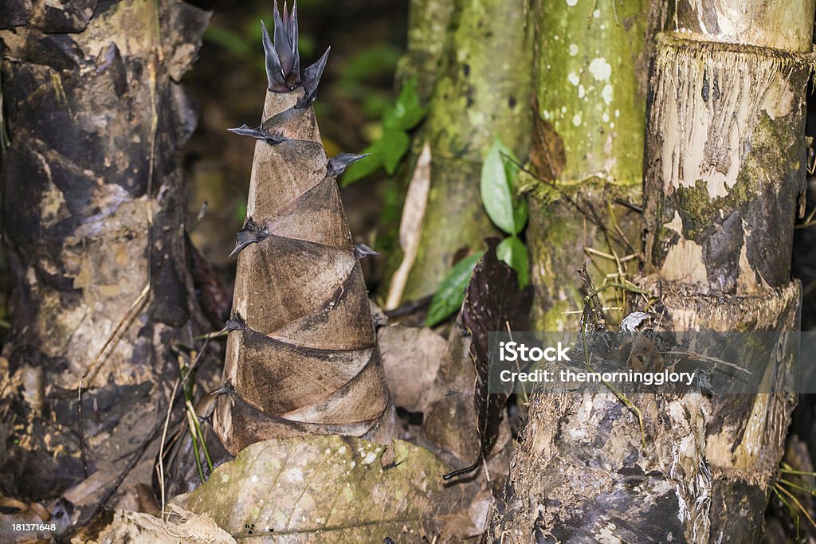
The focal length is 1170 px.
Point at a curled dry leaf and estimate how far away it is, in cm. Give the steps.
Location: (484, 319)
Edge pixels: (472, 470), (497, 240)
Size in the image = √((497 - 472)² + (470 - 240)²) = 231 px
Actual size ≈ 15.8 cm
Depth = focal length × actual size / size in the image = 1170 × 15.8 / 231 = 80.0 cm
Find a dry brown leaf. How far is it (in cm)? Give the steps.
Location: (411, 225)
Edge pixels: (394, 308), (429, 142)
Size in the image = √((429 - 394)² + (308 - 142)²) = 170 px
Actual size ≈ 14.8 cm
Depth = focal length × actual size / size in the image = 1170 × 14.8 / 170 = 101.9 cm
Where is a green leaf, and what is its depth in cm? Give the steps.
Location: (390, 137)
Edge pixels: (343, 185), (415, 78)
Size in the image = √((415 - 343)² + (185 - 78)²) = 129 px
Actual size ≈ 11.2 cm
Depth = focal length × actual size / size in the image = 1170 × 11.2 / 129 = 101.6 cm
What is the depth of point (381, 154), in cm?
101.1
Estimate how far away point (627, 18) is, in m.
0.799
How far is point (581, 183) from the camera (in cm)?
82.7
